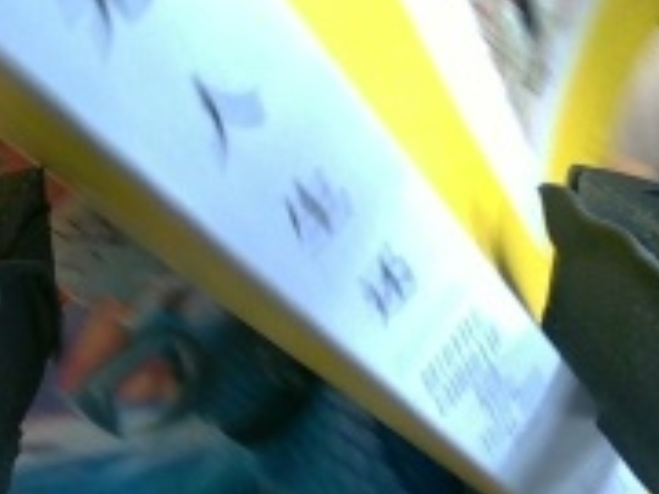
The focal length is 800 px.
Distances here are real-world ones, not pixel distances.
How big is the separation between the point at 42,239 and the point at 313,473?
6.4 cm

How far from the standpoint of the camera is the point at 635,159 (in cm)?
31.8

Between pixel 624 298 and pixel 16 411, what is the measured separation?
0.222ft

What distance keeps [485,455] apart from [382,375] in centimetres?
2.3

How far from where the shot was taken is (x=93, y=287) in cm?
15.0

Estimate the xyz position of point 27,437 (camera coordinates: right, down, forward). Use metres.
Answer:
(-0.050, 0.032, 0.127)

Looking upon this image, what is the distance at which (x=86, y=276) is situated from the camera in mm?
151

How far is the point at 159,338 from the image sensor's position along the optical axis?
14.7cm

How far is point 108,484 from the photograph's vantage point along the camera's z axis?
0.414 ft

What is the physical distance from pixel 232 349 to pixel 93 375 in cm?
2.6

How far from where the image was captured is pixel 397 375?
0.323 feet

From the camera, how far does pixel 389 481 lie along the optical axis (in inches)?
5.56

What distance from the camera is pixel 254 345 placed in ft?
0.497

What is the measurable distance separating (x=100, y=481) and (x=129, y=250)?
49 mm

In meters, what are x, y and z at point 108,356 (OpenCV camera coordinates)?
(-0.040, 0.020, 0.141)

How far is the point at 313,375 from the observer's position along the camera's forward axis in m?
0.151

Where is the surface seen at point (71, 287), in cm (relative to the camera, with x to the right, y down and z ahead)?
(-5.0, 0.8, 14.9)
